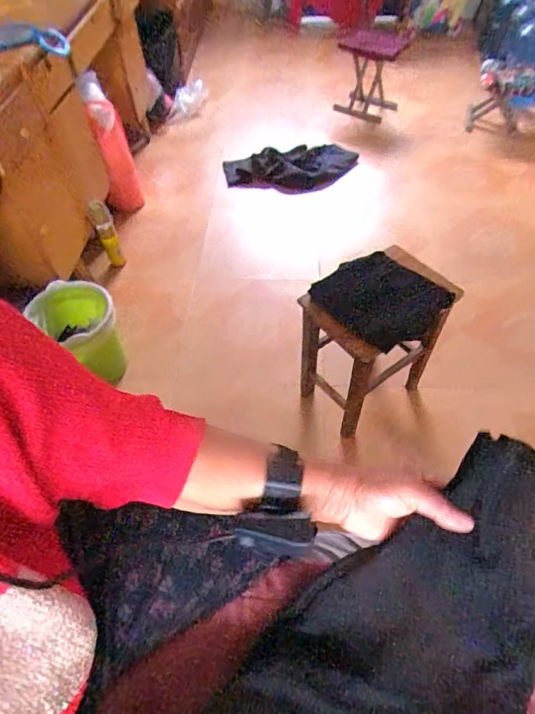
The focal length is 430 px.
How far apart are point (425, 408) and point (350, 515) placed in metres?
1.121

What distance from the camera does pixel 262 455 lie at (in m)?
0.412

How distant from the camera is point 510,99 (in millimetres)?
1973

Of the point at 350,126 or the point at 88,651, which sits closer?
the point at 88,651

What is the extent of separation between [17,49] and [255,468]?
1562 millimetres

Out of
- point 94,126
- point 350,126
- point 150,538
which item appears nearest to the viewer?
point 150,538

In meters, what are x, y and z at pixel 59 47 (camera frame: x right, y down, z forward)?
(-0.678, -1.008, 1.386)

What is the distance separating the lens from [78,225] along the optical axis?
4.840ft

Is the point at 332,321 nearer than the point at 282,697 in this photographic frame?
No

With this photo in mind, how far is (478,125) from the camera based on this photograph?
2287 millimetres

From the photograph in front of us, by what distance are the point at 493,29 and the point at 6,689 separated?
2565 millimetres

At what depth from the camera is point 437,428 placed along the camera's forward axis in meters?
1.411

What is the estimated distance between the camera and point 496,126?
2.197m

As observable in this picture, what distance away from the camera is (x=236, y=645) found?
0.467 metres

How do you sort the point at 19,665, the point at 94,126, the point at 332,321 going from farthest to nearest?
the point at 94,126 > the point at 332,321 > the point at 19,665

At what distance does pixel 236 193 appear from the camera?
2.334 m

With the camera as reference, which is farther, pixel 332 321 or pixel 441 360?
pixel 441 360

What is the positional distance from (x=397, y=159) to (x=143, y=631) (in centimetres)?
239.6

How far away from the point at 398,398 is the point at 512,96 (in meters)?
1.554

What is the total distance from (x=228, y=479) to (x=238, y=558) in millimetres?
140

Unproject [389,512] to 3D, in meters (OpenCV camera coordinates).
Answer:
(0.111, 0.142, 0.388)

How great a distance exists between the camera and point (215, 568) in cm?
47.6

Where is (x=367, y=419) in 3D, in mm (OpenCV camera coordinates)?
(349, 216, 1479)
